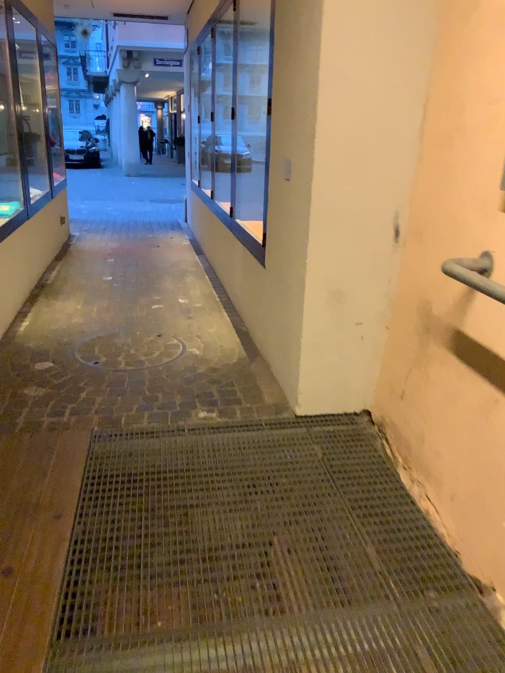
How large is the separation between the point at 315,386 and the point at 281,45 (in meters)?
1.60

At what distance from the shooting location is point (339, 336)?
2.51 metres

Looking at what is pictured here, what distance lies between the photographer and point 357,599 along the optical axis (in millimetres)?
1589

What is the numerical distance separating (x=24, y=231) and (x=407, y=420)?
3157mm

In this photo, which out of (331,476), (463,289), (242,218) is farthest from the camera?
(242,218)

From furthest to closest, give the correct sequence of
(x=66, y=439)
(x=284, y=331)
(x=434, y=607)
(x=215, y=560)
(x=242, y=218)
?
(x=242, y=218) → (x=284, y=331) → (x=66, y=439) → (x=215, y=560) → (x=434, y=607)

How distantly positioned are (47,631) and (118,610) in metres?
0.19

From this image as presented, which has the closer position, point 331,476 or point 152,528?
point 152,528

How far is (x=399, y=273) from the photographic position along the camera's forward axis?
239 cm

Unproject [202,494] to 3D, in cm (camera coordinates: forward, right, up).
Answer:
(202, -18, -60)

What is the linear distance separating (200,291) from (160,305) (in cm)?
48

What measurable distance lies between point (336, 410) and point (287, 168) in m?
1.15

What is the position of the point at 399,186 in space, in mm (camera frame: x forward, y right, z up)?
(2322, 619, 595)

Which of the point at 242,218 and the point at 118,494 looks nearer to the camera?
the point at 118,494

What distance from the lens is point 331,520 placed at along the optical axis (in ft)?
6.25

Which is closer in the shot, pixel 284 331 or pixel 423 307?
pixel 423 307

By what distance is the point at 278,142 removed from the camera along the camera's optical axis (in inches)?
101

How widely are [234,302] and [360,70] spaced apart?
89.0 inches

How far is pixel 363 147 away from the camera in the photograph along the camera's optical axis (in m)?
2.25

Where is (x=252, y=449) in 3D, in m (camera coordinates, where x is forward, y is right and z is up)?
(2.34, 0.00, -0.51)

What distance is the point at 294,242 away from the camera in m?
2.49

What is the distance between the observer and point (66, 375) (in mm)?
2910

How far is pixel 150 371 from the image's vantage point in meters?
3.01
